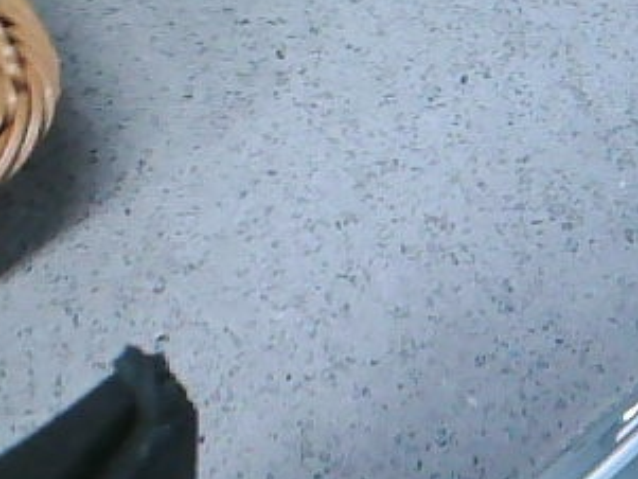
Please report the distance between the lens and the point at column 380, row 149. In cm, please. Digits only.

33.0

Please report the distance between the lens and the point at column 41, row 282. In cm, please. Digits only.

32.3

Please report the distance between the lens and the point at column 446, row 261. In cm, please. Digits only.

31.2

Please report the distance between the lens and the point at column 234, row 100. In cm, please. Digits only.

34.3

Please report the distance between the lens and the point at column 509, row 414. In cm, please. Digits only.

29.1

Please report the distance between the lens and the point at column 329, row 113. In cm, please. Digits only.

33.8

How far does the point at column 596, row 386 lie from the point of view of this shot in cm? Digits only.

29.1

